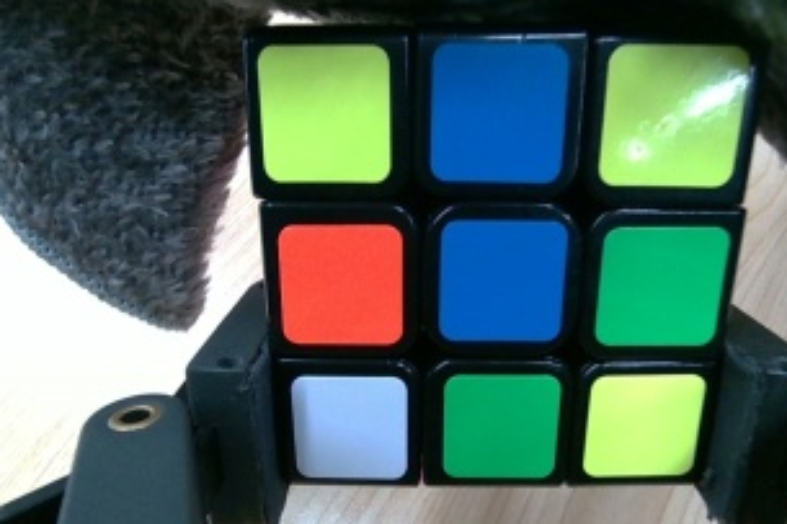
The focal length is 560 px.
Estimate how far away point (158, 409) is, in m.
0.072
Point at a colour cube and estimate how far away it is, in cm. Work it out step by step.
Pixel: (499, 171)
Opposite edges: (265, 253), (735, 262)
Span in pixels = sqrt((735 - 265)**2 + (262 - 253)**2) = 470 px
Physical span ~ 6.1 cm
Distance = focal length * physical span / span in pixels = 560 * 6.1 / 470 = 7.3 cm
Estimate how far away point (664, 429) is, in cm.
8.0
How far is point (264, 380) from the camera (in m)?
0.078
